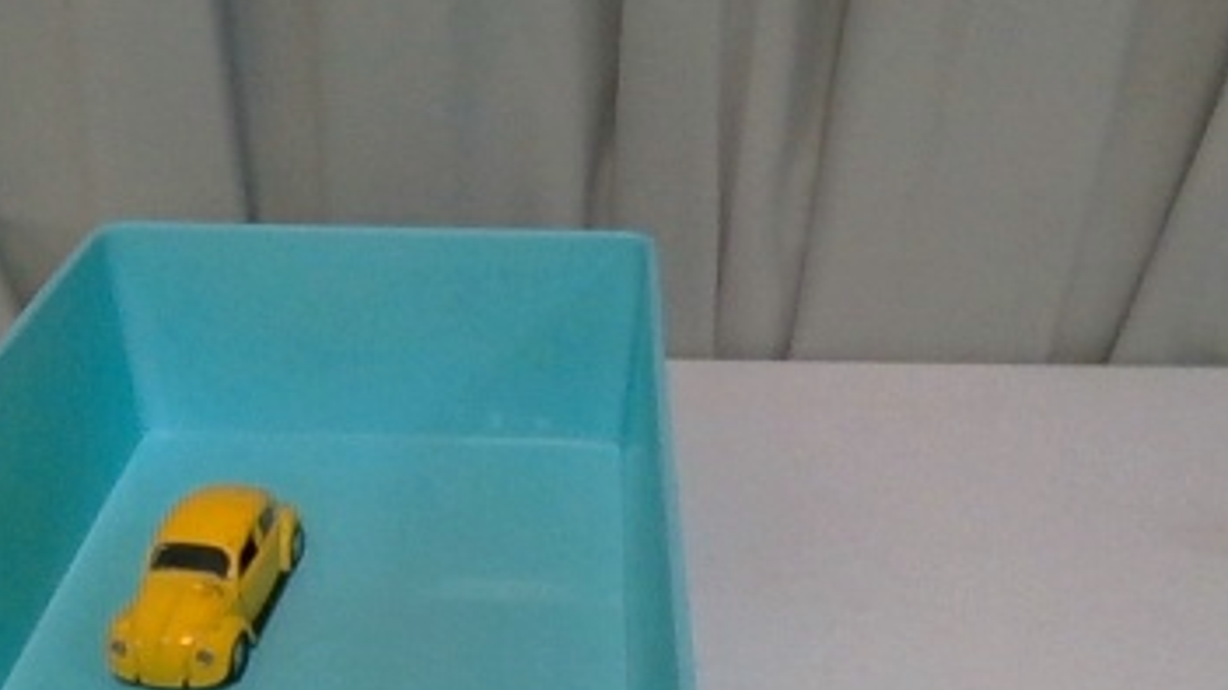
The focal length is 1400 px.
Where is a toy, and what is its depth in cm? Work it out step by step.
Position in the image: (229, 541)
Edges: (156, 689), (256, 489)
Apparent size = √((256 - 156)² + (689 - 489)²) = 224 px
True size ≈ 7.9 cm
Distance from the camera = focal length × true size / apparent size = 1400 × 7.9 / 224 = 49.4 cm
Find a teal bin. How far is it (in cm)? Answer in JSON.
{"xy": [449, 481], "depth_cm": 60.1}
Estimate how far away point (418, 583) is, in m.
0.54
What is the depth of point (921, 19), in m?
0.58
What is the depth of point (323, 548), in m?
0.56
